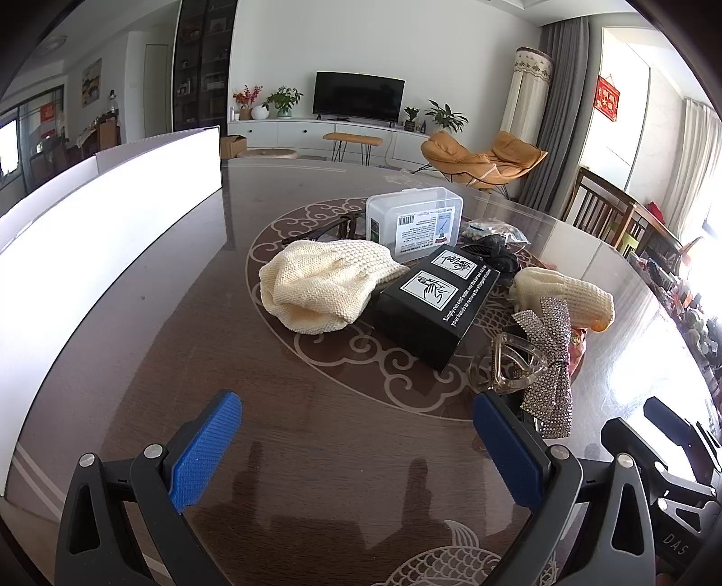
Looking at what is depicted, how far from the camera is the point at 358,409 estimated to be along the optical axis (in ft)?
0.482

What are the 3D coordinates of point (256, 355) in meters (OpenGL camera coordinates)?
(-0.061, -0.026, -0.164)

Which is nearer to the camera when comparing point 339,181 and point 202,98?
point 339,181

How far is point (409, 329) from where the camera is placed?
0.562 feet

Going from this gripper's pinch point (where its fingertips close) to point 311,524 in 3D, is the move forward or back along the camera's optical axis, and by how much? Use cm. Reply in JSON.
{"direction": "back", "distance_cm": 3.2}

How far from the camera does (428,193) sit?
0.232m

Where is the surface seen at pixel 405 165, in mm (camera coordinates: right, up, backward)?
(514, 1471, -2451)

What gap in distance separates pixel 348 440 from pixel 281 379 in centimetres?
5.2

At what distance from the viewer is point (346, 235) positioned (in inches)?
10.61

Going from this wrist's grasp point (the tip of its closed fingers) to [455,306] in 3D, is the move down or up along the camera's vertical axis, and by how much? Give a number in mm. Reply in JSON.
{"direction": "up", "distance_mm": 39}

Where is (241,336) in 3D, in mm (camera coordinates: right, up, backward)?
(-74, -16, -172)

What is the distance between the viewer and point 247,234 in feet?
0.879

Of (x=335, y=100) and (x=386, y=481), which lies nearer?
(x=386, y=481)

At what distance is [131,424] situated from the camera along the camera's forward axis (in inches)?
4.44

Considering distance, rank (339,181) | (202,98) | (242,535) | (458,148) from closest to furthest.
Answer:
(242,535), (339,181), (458,148), (202,98)

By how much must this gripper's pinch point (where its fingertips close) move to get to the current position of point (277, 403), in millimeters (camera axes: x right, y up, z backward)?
(-42, -15, -12)

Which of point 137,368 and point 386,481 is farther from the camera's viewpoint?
point 137,368

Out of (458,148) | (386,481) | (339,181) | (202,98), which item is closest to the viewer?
(386,481)

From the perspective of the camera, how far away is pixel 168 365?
0.146m

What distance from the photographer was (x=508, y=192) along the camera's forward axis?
7.670 feet

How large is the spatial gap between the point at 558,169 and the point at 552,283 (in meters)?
2.558

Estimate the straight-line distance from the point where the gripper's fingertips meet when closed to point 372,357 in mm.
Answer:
46

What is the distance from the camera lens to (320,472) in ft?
0.389

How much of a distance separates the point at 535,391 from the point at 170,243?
1.119 feet

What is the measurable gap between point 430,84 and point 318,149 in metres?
1.355

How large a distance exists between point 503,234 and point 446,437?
24.2 cm

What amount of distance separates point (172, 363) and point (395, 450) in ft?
0.472
